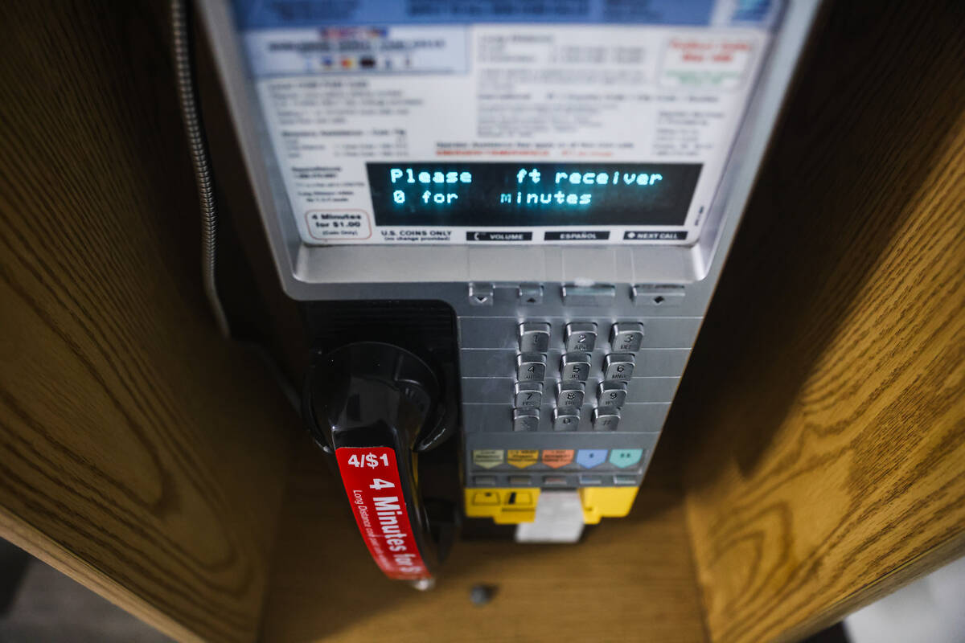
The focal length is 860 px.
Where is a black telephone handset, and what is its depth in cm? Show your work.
Position in the image: (381, 448)
Edge pixels: (356, 343), (418, 586)
Size in the image = √((418 − 356)² + (586 − 343)²) = 251 px
True size ≈ 12.5 cm
Distance = focal length × true size ÷ size in the image = 860 × 12.5 ÷ 251 = 42.8 cm
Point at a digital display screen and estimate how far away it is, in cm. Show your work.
Position in the image: (531, 194)
Edge pixels: (372, 194), (691, 194)
Size in the image = 691 − 372 = 319 px
True size ≈ 13.9 cm
Distance = focal length × true size ÷ size in the image = 860 × 13.9 ÷ 319 = 37.5 cm
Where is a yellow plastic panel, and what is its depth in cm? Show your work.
Position in the image: (503, 504)
Edge pixels: (467, 502), (631, 501)
Size in the image = √((631 − 467)² + (502 − 501)²) = 164 px
True size ≈ 10.3 cm
Distance = focal length × true size ÷ size in the image = 860 × 10.3 ÷ 164 = 54.0 cm
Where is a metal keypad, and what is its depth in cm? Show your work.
Position in the image: (572, 375)
Edge pixels: (512, 402), (642, 341)
Size in the image = √((642 − 512)² + (402 − 341)²) = 144 px
True size ≈ 7.1 cm
Distance = focal length × true size ÷ size in the image = 860 × 7.1 ÷ 144 = 42.4 cm
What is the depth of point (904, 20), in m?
0.38
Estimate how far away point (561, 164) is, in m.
0.37
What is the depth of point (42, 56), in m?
0.37
